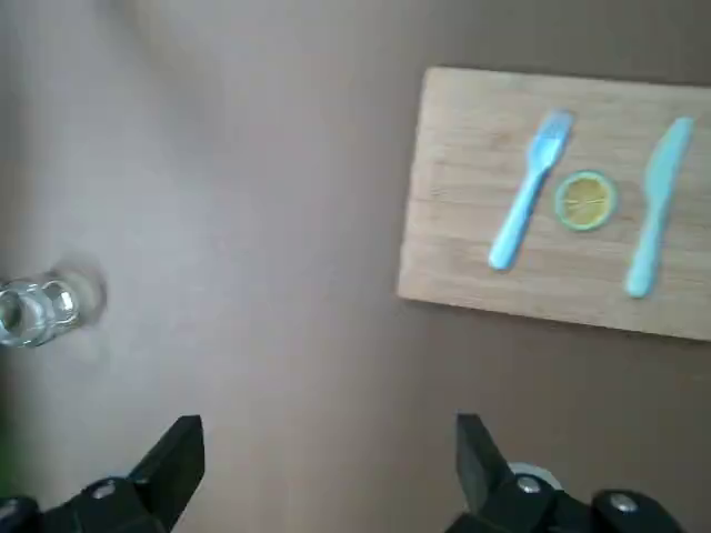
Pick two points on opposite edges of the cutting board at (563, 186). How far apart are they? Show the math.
Real size: about 24.3 cm
Edge pixels: (553, 318), (573, 78)
Apparent size = sqrt((573 - 553)^2 + (318 - 78)^2) = 241 px
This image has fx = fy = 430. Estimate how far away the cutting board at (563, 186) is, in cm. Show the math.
Distance = focal length * real size / apparent size = 430 * 24.3 / 241 = 43.4 cm
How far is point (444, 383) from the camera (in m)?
0.508
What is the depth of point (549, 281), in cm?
45.4
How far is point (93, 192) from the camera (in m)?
0.526
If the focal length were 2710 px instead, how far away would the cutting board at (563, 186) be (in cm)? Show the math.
Distance = focal length * real size / apparent size = 2710 * 24.3 / 241 = 273.2 cm
